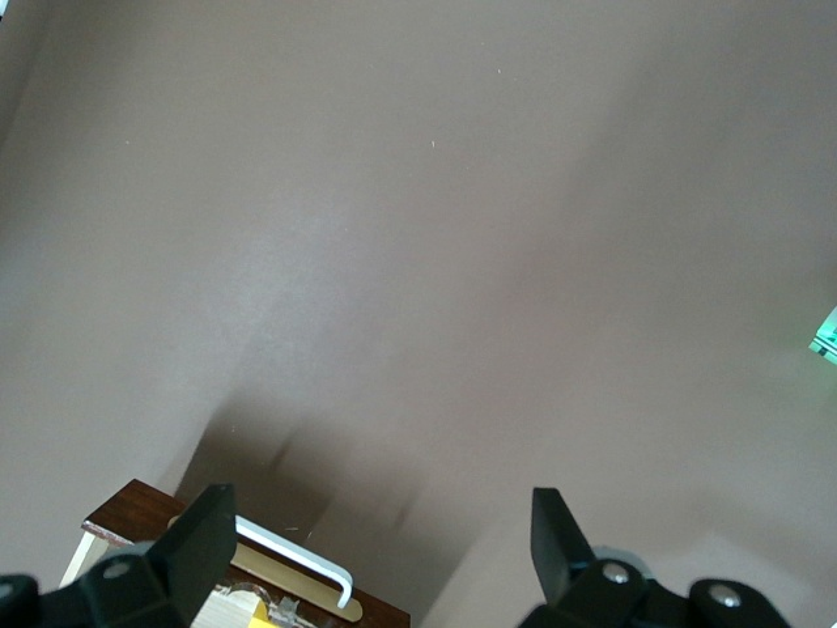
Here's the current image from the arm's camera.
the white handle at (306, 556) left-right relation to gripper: left
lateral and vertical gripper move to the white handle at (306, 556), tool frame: 9.7cm left, 20.9cm down
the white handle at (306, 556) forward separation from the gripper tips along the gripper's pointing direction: 30.1cm
